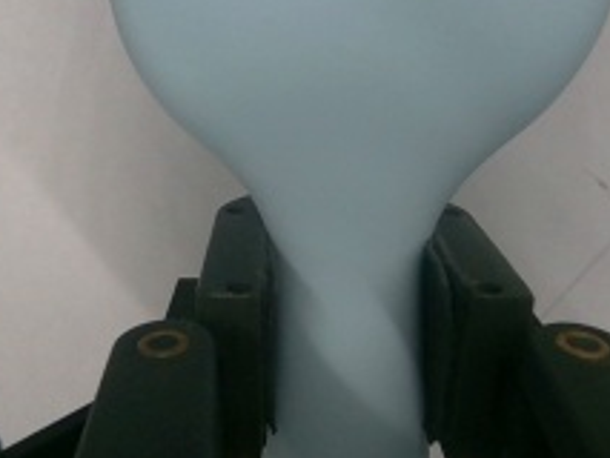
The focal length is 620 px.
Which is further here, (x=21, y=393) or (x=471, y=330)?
(x=21, y=393)

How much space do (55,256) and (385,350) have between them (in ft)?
0.319

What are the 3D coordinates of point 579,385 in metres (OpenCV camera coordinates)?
(0.028, 0.016, 0.065)

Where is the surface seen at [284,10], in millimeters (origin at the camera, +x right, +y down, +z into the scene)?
(-2, -26, 73)

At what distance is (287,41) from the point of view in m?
0.074

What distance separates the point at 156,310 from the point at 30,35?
80 millimetres

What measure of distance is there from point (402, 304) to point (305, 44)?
3.7 cm

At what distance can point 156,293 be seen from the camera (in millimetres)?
148

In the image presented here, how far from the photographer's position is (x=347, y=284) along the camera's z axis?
8.5 cm

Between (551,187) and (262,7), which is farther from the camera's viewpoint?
(551,187)

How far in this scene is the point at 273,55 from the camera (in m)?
0.075

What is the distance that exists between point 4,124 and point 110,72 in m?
0.030

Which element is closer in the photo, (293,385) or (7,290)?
(293,385)

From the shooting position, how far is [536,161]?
153 millimetres

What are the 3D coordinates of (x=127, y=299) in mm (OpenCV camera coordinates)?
(-43, 17, 148)

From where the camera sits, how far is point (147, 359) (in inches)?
2.73

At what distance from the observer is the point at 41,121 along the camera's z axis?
15.6 cm

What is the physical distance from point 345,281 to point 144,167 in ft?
0.282

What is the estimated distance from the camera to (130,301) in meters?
0.148

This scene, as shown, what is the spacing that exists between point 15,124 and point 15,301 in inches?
1.79

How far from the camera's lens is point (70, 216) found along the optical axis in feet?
0.499
